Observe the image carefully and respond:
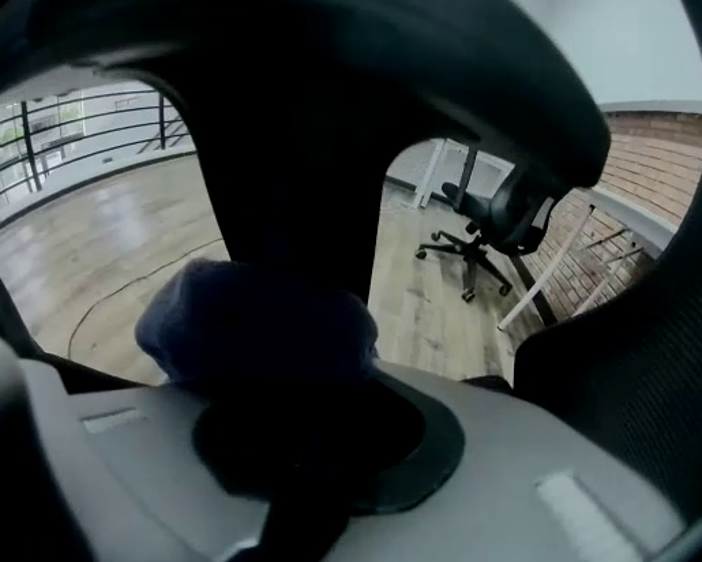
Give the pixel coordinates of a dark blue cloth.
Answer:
(258, 326)

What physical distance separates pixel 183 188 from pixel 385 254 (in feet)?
5.156

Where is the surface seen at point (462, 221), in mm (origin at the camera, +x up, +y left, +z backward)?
(612, -1203, -2016)

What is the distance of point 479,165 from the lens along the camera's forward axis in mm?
2024

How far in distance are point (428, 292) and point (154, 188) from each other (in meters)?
2.070

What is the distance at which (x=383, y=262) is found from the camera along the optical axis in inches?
43.17

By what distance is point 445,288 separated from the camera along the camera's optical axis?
3.478 feet

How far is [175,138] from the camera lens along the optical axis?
173.1 centimetres

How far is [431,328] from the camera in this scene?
2.735ft

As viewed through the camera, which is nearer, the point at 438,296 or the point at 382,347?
the point at 382,347

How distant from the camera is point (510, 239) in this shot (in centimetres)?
80.9

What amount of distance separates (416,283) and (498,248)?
0.437m

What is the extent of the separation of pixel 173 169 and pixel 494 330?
2.809 metres

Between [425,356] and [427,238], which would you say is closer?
[425,356]

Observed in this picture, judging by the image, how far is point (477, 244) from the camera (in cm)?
112.2

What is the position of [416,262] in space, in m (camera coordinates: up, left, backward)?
(0.103, -0.380, -1.172)

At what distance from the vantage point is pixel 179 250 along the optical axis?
30.65 inches
